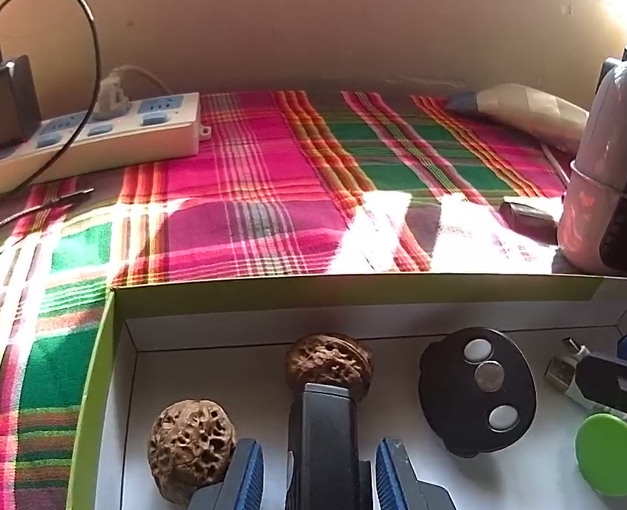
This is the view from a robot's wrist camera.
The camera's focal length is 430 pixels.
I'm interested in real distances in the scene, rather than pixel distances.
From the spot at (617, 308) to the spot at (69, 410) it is 9.9 in.
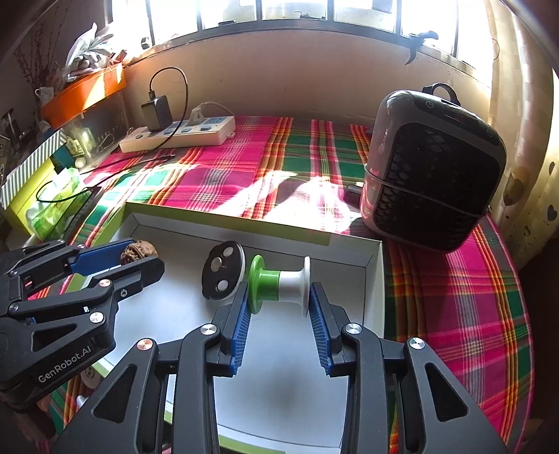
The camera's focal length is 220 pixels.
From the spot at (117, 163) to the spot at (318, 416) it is 19.2 in.
